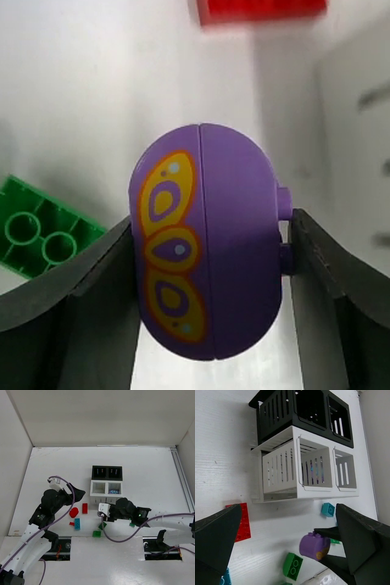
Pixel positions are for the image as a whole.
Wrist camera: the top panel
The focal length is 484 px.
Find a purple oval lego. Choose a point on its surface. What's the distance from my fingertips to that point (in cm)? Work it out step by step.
Where the fingertips would meet: pixel (219, 222), depth: about 14.9 cm
Purple oval lego: pixel (206, 231), depth: about 12.5 cm
Ahead = object depth - fingertip depth = 12.5 - 14.9 = -2.4 cm
Right of the fingertips: about -0.3 cm
Down from the fingertips: about -0.1 cm
Total distance = sqrt(ahead^2 + right^2 + down^2) = sqrt((-2.4)^2 + (-0.3)^2 + (-0.1)^2) = 2.4 cm
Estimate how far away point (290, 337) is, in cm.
23.8
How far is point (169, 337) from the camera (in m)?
0.130
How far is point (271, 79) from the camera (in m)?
0.250
